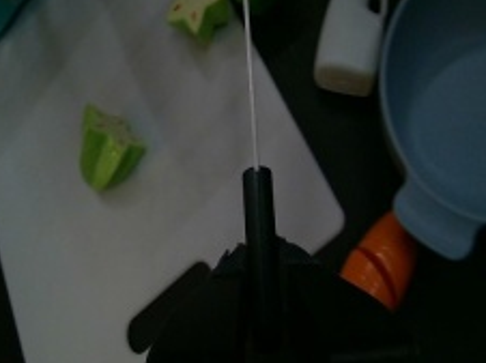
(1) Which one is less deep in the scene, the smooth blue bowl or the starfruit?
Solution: I'd say the smooth blue bowl.
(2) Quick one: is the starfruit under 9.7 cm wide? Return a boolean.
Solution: True
